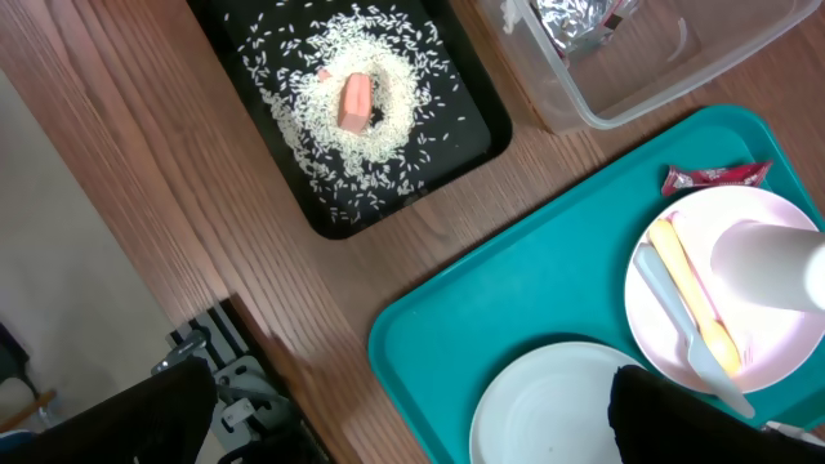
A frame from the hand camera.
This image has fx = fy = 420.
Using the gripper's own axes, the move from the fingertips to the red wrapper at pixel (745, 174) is 29.2 centimetres right, 4.2 centimetres down and 28.1 centimetres forward.
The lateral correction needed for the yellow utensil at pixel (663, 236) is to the right.
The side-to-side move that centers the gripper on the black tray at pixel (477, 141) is 5.7 centimetres right.
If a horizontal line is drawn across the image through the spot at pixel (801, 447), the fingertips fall above it.
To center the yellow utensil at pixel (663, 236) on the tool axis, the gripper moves 22.1 centimetres right and 9.3 centimetres down.
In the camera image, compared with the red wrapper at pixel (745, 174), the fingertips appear lower.
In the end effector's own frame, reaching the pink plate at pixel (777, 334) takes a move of 33.4 centimetres right, 17.9 centimetres down and 23.1 centimetres forward.
